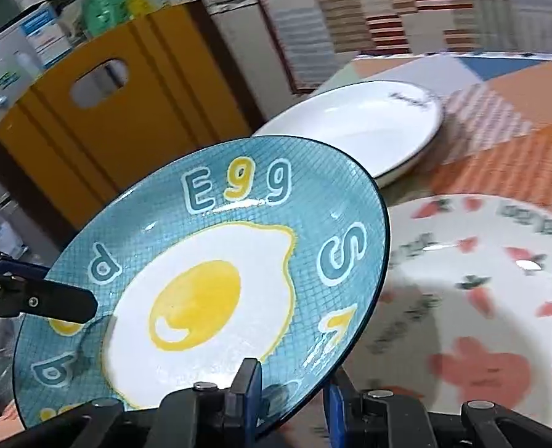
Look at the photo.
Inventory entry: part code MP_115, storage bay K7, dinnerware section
Input: What's the depth to the spot located at (498, 311) (centimeters)?
Output: 24.0 cm
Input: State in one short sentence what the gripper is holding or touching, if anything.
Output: The gripper is holding a blue plate with a fried-egg design.
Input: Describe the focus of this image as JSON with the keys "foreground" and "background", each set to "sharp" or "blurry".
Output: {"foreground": "sharp", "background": "blurry"}
Input: Are the camera and the point at (41, 398) separated by more than 28 cm?
Output: no
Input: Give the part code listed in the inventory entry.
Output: MP_115
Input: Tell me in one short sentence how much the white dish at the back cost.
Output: I can't tell from the photo what the white dish cost.
